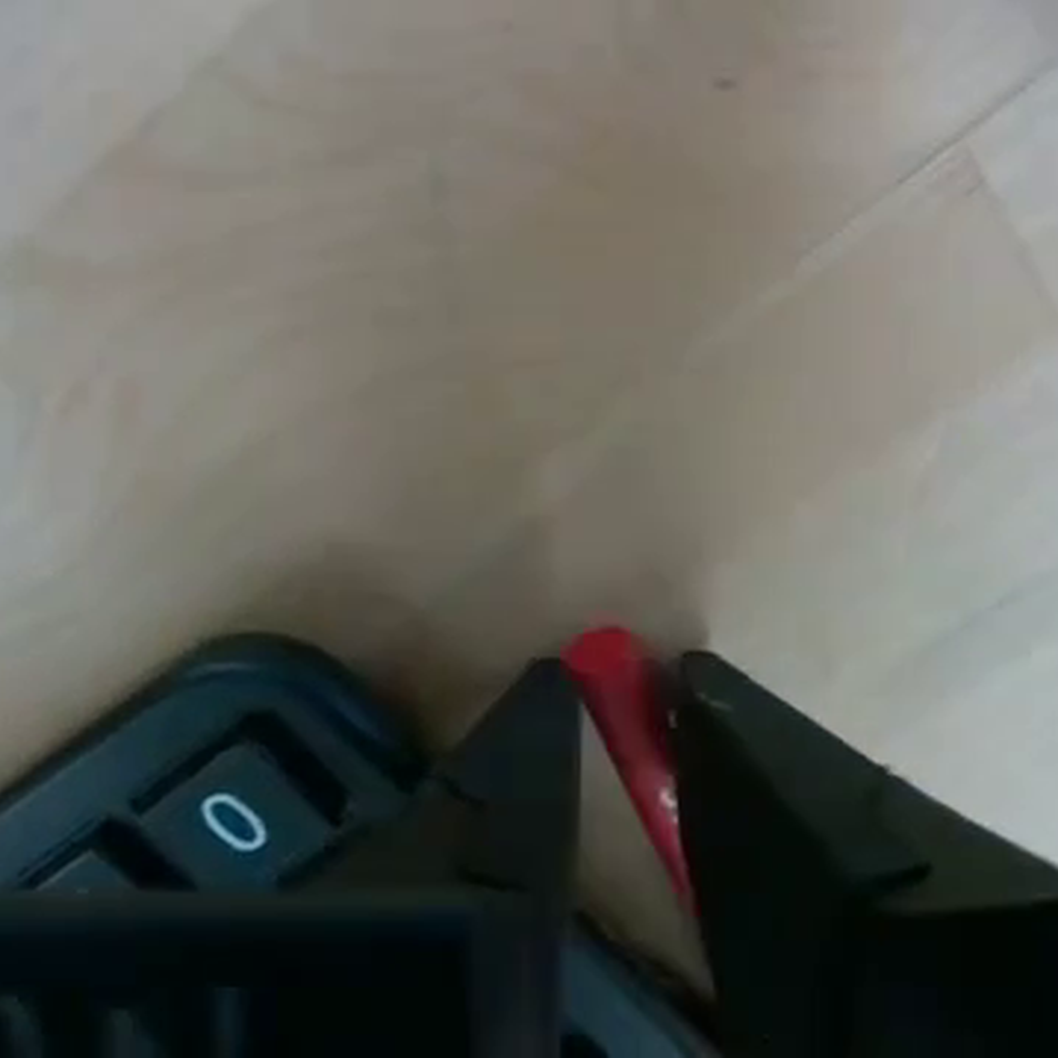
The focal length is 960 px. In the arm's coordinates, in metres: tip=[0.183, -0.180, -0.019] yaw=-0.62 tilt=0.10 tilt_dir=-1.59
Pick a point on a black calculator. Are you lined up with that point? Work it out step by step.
Black calculator: at (207, 823)
Going straight down, the gripper lands at: (610, 703)
Offset right in the image ≈ -0.042 m
Offset up in the image ≈ -0.001 m
Image right, in the arm's axes = (cos(yaw), sin(yaw)) = (cos(-0.62), sin(-0.62)) = (0.814, -0.581)
Image up, in the arm's axes = (-sin(yaw), cos(yaw)) = (0.581, 0.814)
Move = offset right × image right + offset up × image up = -0.042 × (0.814, -0.581) + (-0.001) × (0.581, 0.814) = (-0.035, 0.024) m
Goal = tip + move = (0.183, -0.180) + (-0.035, 0.024) = (0.148, -0.156) m
Length of the move = √((-0.035)² + 0.024²) = 0.042 m
Lined up (within 0.02 m)? 0.042 ≥ 0.02, so no
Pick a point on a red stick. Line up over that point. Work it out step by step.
Red stick: at (608, 682)
Going straight down, the gripper lands at: (610, 703)
Offset right in the image ≈ -0.003 m
Offset up in the image ≈ 0.010 m
Image right, in the arm's axes = (cos(yaw), sin(yaw)) = (cos(-0.62), sin(-0.62)) = (0.814, -0.581)
Image up, in the arm's axes = (-sin(yaw), cos(yaw)) = (0.581, 0.814)
Move = offset right × image right + offset up × image up = -0.003 × (0.814, -0.581) + 0.010 × (0.581, 0.814) = (0.003, 0.010) m
Goal = tip + move = (0.183, -0.180) + (0.003, 0.010) = (0.186, -0.170) m
Length of the move = √(0.003² + 0.010²) = 0.010 m
Lined up before the move (within 0.02 m)? 0.010 < 0.02, so yes
